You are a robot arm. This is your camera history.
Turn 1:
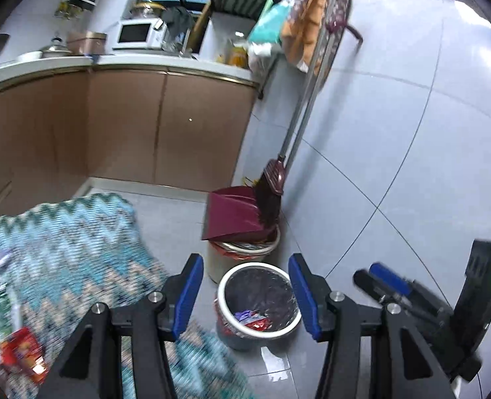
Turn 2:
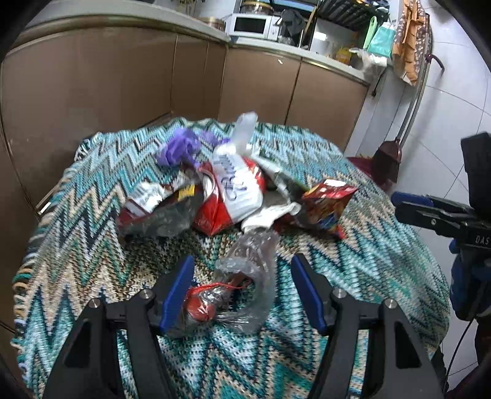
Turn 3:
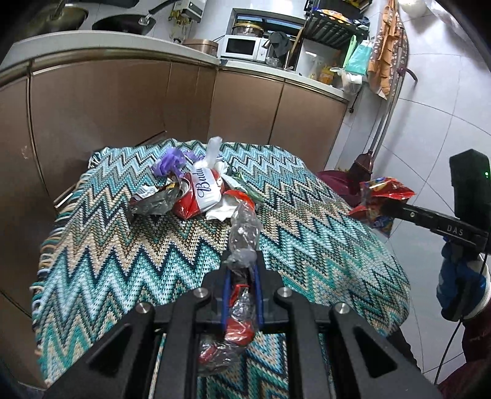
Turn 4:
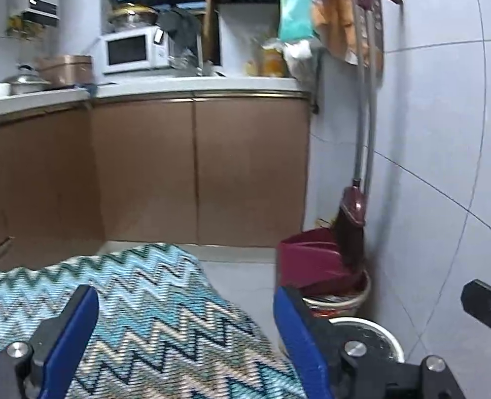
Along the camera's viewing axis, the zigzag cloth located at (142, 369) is 297 millimeters out.
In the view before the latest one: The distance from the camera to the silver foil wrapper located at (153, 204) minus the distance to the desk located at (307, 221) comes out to -115 millimeters.
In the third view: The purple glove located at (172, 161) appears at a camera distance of 338 millimeters.
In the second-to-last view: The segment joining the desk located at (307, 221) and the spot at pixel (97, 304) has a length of 347 millimeters.
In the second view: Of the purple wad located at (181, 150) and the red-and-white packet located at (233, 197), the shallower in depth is the red-and-white packet.
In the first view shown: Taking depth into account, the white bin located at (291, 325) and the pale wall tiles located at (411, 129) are 545 millimeters apart.
